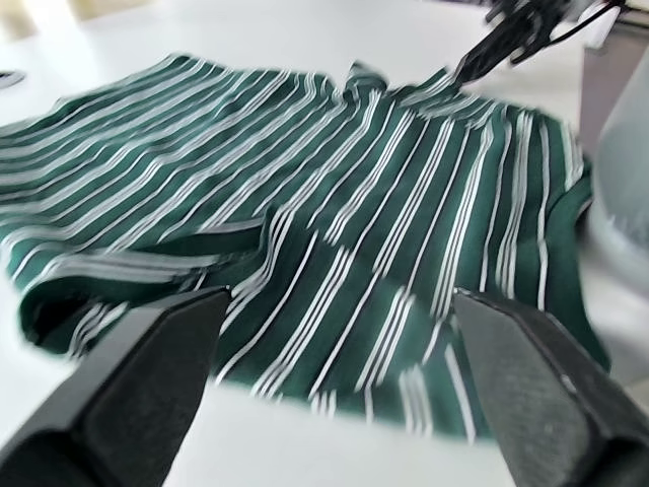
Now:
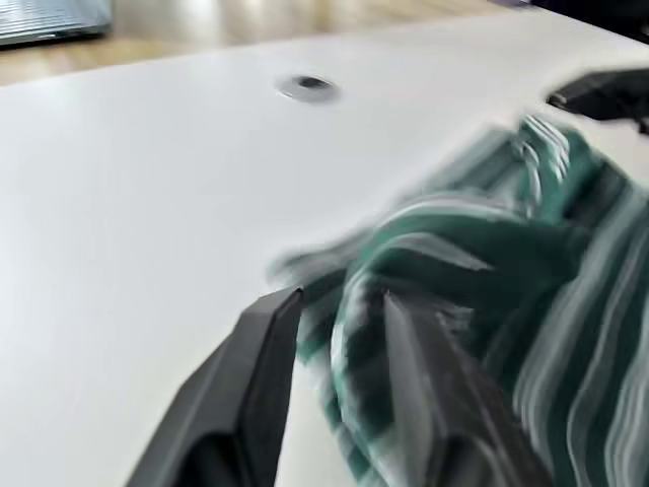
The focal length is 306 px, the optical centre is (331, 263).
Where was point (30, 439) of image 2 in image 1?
out of view
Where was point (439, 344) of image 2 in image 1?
on the gripper
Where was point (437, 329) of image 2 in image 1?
on the gripper
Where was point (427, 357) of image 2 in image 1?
on the gripper
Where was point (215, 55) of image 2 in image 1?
out of view
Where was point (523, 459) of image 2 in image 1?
on the gripper
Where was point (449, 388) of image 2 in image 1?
on the gripper
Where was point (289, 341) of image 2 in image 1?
on the gripper
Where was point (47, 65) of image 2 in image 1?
out of view
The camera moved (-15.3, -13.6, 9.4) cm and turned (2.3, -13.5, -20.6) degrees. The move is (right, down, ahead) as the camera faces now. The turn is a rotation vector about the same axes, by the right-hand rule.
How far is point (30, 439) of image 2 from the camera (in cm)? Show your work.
Same point in image 1: out of view, so can't triangulate
Estimated depth ≈ 11.2 cm
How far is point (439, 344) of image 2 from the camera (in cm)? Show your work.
Same point in image 1: it moves with the camera, so can't triangulate
Estimated depth ≈ 6.9 cm
